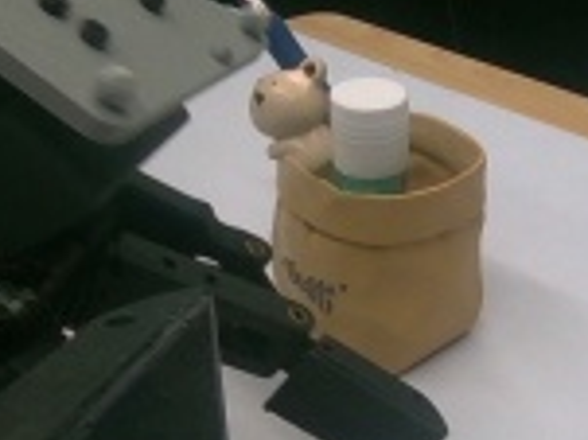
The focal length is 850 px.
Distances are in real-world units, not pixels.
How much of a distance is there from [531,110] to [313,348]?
0.405 meters

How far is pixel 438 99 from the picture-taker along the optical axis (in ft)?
1.801

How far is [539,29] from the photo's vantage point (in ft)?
5.138

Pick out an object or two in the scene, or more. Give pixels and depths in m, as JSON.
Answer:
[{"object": "small tan pouch", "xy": [383, 262], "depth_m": 0.289}]

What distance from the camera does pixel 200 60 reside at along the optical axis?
0.155 meters

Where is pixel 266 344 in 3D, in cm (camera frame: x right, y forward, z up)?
(-0.6, 20.7, -3.0)

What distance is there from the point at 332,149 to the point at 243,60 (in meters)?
0.128

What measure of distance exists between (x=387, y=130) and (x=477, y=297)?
0.086m

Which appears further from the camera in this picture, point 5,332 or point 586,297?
point 586,297

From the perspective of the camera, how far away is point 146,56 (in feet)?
0.483

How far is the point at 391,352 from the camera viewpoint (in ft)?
1.006

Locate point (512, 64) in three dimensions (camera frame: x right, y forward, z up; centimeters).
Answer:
(42.4, 161.9, 30.5)

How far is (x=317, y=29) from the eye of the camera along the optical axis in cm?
73.4

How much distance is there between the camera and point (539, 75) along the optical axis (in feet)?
5.324

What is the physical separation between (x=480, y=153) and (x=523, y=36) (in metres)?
1.372

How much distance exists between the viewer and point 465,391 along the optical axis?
0.304 meters

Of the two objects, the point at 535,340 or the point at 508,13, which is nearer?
the point at 535,340

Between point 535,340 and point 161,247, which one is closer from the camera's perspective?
point 161,247
